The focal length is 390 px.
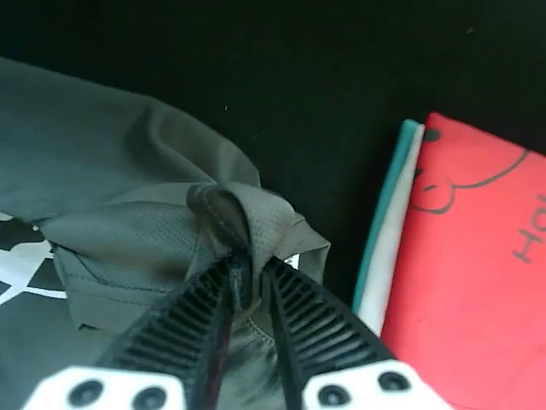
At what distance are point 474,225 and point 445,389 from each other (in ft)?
0.28

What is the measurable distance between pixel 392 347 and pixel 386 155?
12.1 cm

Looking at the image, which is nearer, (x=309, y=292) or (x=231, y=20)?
(x=309, y=292)

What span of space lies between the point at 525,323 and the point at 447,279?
5.5cm

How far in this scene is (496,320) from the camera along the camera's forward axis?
0.661ft

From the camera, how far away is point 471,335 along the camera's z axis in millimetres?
194

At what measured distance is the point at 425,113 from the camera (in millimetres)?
261

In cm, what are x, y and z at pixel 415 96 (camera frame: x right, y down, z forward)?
(9.8, -6.9, 26.1)

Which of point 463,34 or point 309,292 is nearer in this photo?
point 309,292

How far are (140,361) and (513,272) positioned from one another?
0.673 feet

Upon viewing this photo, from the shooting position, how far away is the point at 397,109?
259 mm

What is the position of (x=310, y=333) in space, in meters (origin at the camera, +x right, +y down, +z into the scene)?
(0.010, 0.032, 0.094)

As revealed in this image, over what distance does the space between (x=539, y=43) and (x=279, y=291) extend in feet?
0.94

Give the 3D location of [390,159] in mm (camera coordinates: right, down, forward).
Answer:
(81, -26, 257)

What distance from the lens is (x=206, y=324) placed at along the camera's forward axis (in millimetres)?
99

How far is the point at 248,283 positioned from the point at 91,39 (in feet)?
0.63

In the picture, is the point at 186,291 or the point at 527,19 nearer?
the point at 186,291

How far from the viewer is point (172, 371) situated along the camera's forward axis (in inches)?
3.25

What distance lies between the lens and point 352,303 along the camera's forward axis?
0.25 meters

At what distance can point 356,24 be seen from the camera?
25.8 centimetres

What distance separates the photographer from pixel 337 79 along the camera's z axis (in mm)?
255
